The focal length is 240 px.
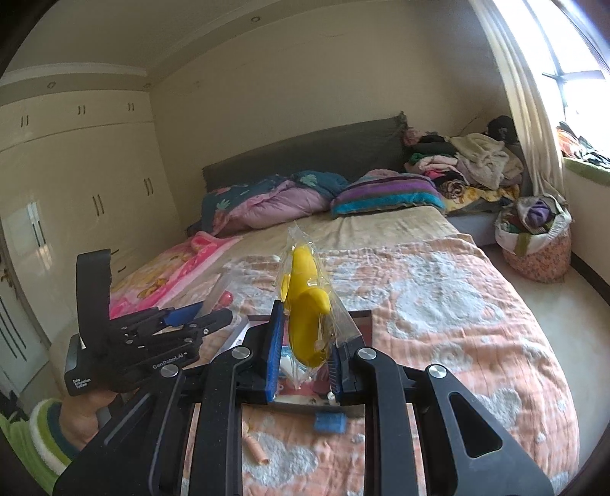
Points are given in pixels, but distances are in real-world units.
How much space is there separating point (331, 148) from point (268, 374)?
7.133ft

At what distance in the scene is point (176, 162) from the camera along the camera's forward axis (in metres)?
2.56

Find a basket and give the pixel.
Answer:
(534,237)

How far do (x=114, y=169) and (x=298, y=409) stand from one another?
2.89 m

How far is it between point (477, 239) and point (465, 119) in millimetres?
1269

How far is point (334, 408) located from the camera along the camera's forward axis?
268 millimetres

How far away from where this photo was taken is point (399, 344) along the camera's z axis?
381 mm

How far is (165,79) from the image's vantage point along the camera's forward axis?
212.6 cm

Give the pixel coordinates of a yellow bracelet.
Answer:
(305, 305)

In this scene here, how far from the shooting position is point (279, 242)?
116.5 cm

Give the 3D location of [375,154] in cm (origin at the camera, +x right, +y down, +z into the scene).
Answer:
(63.7, -84.4, 188.2)

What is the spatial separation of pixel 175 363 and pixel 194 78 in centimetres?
321.1

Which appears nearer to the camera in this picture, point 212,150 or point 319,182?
point 319,182

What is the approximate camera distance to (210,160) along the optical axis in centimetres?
246.5

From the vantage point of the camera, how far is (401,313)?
0.46m

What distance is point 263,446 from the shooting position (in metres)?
0.26

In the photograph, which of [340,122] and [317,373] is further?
[340,122]

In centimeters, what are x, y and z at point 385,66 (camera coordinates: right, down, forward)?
(80.3, -180.3, 166.0)
